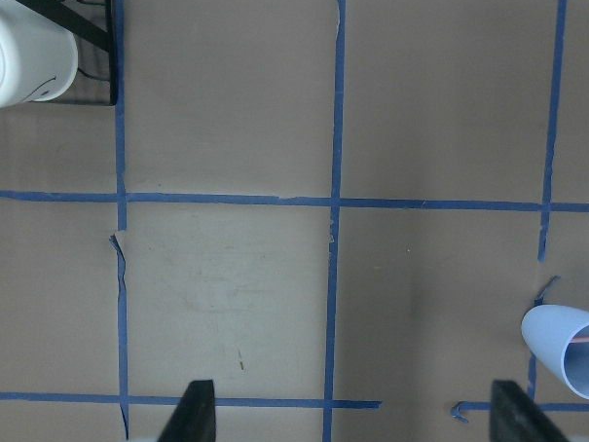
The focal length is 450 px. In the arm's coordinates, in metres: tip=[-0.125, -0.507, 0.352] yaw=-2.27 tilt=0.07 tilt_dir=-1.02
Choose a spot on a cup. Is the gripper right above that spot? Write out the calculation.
Cup: pixel (576, 351)
Where the gripper would land: (321, 263)
Gap right in the picture ≈ 0.280 m
Gap up in the picture ≈ -0.100 m
Picture right, in the arm's axes = (cos(yaw), sin(yaw)) = (cos(-2.27), sin(-2.27)) = (-0.644, -0.765)
Picture up, in the arm's axes = (-sin(yaw), cos(yaw)) = (0.765, -0.644)
Move = gap right × picture right + gap up × picture up = 0.280 × (-0.644, -0.765) + (-0.100) × (0.765, -0.644) = (-0.257, -0.150) m
Goal = tip + move = (-0.125, -0.507) + (-0.257, -0.150) = (-0.382, -0.657) m
Distance to move = √((-0.257)² + (-0.150)²) = 0.298 m
Lined up (within 0.02 m)? 0.298 ≥ 0.02, so no
